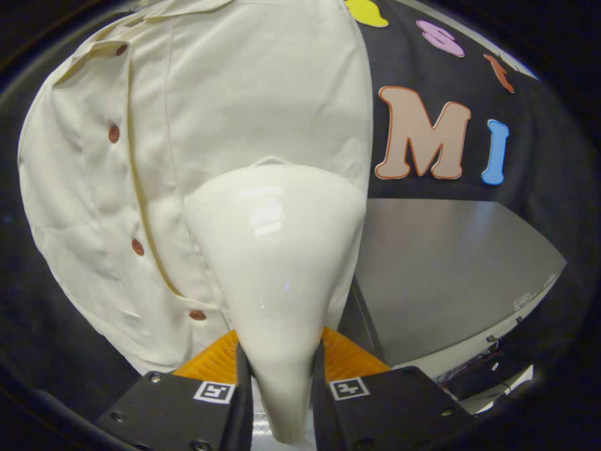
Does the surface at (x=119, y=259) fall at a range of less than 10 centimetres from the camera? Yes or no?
no

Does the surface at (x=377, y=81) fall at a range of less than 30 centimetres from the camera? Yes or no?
no

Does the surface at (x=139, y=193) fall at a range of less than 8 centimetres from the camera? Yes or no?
no

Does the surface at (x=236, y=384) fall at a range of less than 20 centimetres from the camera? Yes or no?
yes

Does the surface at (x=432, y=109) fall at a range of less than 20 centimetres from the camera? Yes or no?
no

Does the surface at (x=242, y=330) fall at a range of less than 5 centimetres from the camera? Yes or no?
no

